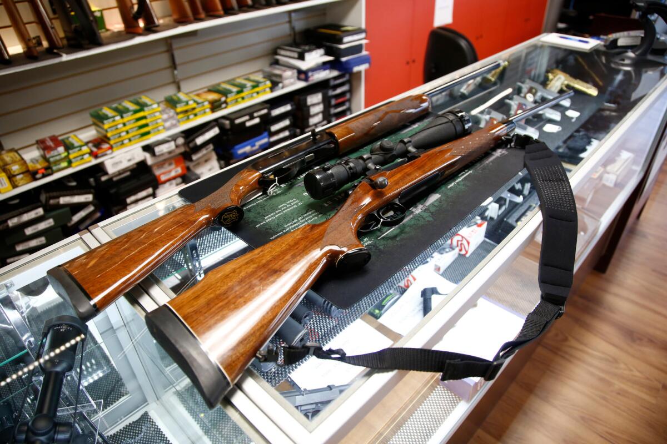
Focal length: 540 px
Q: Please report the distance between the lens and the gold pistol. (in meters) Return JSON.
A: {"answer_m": 1.87}
